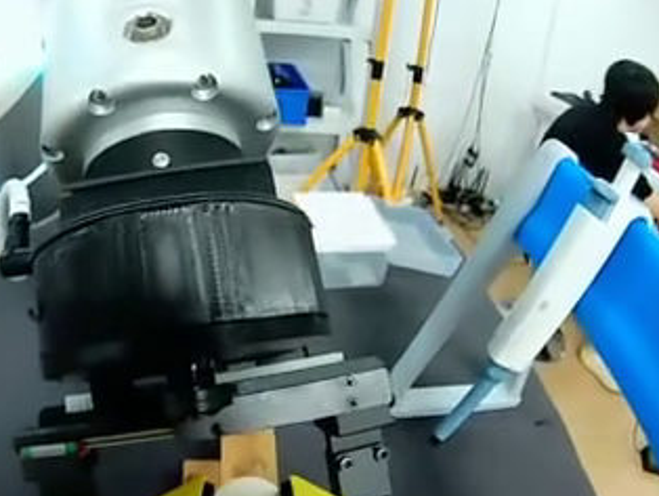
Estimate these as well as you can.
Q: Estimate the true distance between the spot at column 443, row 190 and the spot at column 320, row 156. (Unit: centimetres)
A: 88.1
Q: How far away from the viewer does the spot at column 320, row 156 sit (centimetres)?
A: 219.8
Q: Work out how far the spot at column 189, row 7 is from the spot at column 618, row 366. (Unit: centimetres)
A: 24.9
